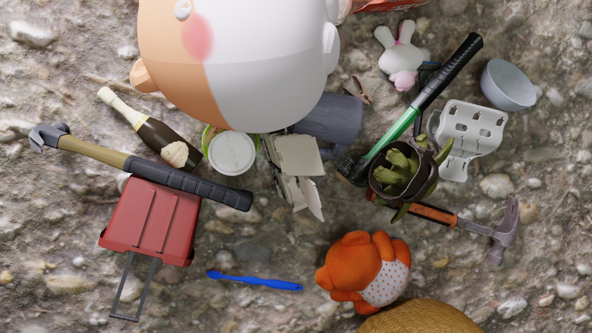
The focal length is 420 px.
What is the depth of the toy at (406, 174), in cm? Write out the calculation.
Opposite edges: (373, 202), (452, 138)
Real span parallel to the image plane ≈ 16.8 cm
Span in the image = √((452 - 373)² + (202 - 138)²) = 102 px
Depth = focal length × real span / span in the image = 420 × 16.8 / 102 = 69.2 cm
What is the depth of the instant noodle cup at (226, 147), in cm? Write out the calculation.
Opposite edges: (201, 146), (258, 146)
Real span parallel to the image plane ≈ 9.1 cm
Span in the image = 258 - 201 = 57 px
Depth = focal length × real span / span in the image = 420 × 9.1 / 57 = 67.1 cm
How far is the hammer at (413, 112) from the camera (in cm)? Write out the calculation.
Opposite edges: (472, 32), (348, 180)
Real span parallel to the image plane ≈ 32.4 cm
Span in the image = √((472 - 348)² + (180 - 32)²) = 193 px
Depth = focal length × real span / span in the image = 420 × 32.4 / 193 = 70.5 cm
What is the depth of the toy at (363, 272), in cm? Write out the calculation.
Opposite edges: (314, 274), (409, 274)
Real span parallel to the image plane ≈ 17.2 cm
Span in the image = 409 - 314 = 95 px
Depth = focal length × real span / span in the image = 420 × 17.2 / 95 = 76.0 cm
